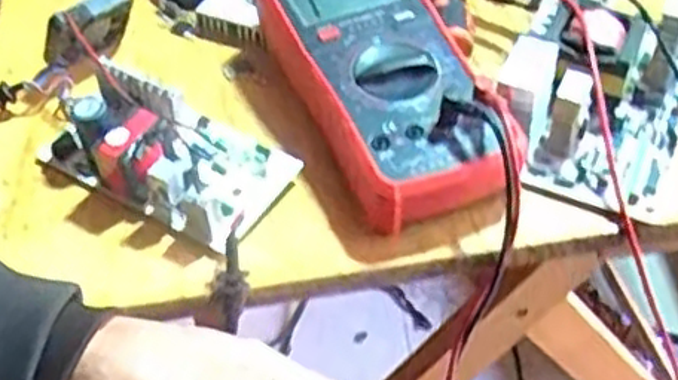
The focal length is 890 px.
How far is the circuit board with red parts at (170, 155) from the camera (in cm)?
45.8
